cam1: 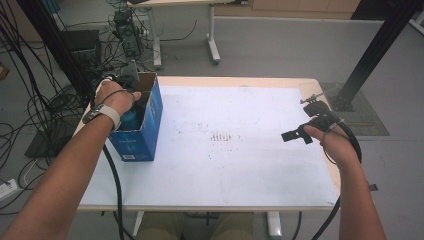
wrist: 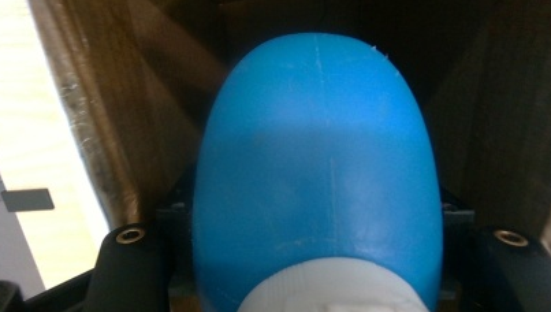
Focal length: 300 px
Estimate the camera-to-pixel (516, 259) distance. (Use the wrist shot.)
I'd estimate 6.3 cm.

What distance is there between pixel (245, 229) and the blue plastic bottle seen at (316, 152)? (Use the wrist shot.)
About 2.3 cm apart.

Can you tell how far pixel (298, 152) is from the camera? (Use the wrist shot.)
Close to 6.6 cm.

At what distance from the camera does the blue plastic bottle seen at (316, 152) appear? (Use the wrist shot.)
Estimated at 6.6 cm.

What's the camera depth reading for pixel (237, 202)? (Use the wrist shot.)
6.7 cm.

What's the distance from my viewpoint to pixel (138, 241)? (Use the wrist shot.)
It's 6.8 cm away.

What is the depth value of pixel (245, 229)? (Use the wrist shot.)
About 6.6 cm.

